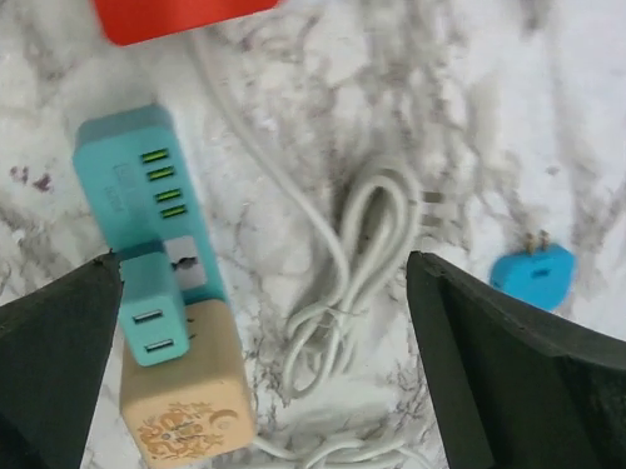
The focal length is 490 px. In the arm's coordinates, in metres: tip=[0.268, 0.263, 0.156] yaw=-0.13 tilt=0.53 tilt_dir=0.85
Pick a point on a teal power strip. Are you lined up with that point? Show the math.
Teal power strip: pixel (130, 169)
Where the gripper would land: (200, 140)
Gap right in the picture ≈ -0.038 m
Gap up in the picture ≈ -0.001 m
Picture right, in the arm's axes = (cos(yaw), sin(yaw)) = (cos(-0.13), sin(-0.13)) = (0.992, -0.130)
Picture up, in the arm's axes = (-sin(yaw), cos(yaw)) = (0.130, 0.992)
Move = gap right * picture right + gap up * picture up = -0.038 * (0.992, -0.130) + (-0.001) * (0.130, 0.992) = (-0.038, 0.004) m
Goal = tip + move = (0.268, 0.263) + (-0.038, 0.004) = (0.230, 0.267) m
Distance to move = sqrt((-0.038)^2 + 0.004^2) = 0.038 m
Lined up (within 0.02 m)? 0.038 >= 0.02, so no
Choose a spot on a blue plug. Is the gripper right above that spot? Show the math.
Blue plug: pixel (537, 278)
Where the gripper would land: (200, 140)
Gap right in the picture ≈ 0.241 m
Gap up in the picture ≈ -0.134 m
Picture right, in the arm's axes = (cos(yaw), sin(yaw)) = (cos(-0.13), sin(-0.13)) = (0.992, -0.130)
Picture up, in the arm's axes = (-sin(yaw), cos(yaw)) = (0.130, 0.992)
Move = gap right * picture right + gap up * picture up = 0.241 * (0.992, -0.130) + (-0.134) * (0.130, 0.992) = (0.222, -0.164) m
Goal = tip + move = (0.268, 0.263) + (0.222, -0.164) = (0.490, 0.099) m
Distance to move = sqrt(0.222^2 + (-0.164)^2) = 0.276 m
Lined up (within 0.02 m)? 0.276 >= 0.02, so no
